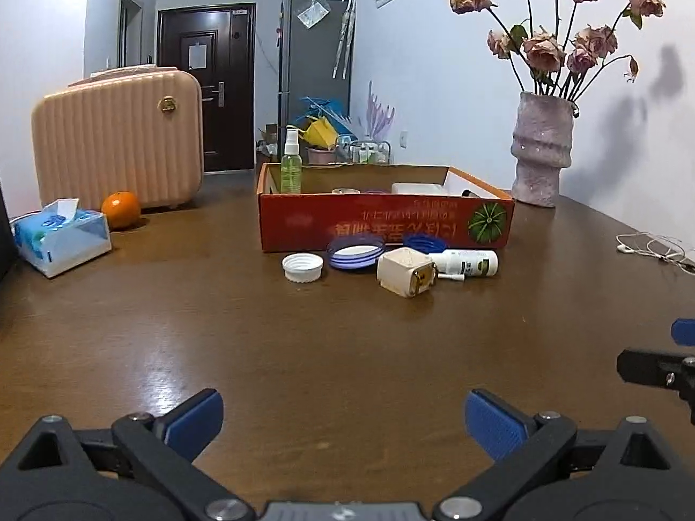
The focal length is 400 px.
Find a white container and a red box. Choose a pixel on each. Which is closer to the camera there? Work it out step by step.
White container: at (301, 268), depth ≈ 39.2 cm
Red box: at (471, 217), depth ≈ 47.9 cm
Compare the depths: 39.2 < 47.9
Closer: white container
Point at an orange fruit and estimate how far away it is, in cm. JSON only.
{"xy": [122, 210], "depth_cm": 51.7}
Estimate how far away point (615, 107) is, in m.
0.693
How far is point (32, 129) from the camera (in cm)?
46.7
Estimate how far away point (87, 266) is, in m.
0.417
